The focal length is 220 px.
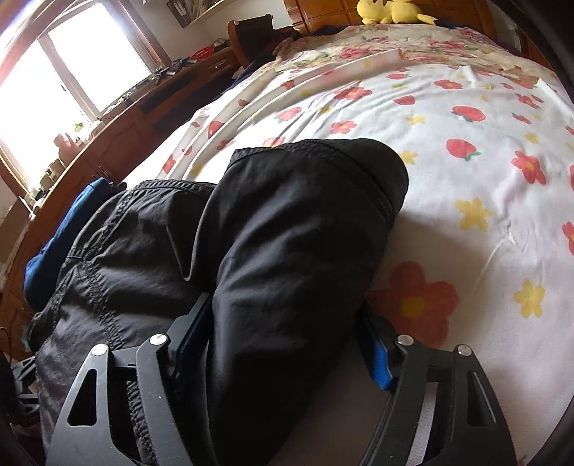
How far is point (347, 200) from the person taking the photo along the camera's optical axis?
0.294ft

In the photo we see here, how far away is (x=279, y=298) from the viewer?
8.0 centimetres

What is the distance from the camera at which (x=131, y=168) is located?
2.849ft

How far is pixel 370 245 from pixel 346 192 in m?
0.025

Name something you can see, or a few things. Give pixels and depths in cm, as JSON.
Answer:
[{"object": "wooden desk", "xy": [143, 104], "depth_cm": 83.3}, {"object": "jacket", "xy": [287, 251], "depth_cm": 8.5}]

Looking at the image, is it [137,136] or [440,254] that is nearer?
[440,254]

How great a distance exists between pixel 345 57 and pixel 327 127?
47.4 centimetres

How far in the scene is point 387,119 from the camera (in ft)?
0.676

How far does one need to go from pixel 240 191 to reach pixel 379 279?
0.092 m

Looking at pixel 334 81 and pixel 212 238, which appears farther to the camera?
pixel 334 81

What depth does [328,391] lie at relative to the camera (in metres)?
0.094

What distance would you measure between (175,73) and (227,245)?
1.561 m

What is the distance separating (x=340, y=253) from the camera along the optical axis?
8.7 centimetres

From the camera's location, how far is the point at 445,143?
152 mm

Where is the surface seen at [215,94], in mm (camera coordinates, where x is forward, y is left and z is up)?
(1145, 423, 928)

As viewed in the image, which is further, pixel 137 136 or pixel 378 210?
pixel 137 136

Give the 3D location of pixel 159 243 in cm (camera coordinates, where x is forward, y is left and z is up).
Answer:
(13.4, 8.4, -0.3)

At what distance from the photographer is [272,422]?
0.069m
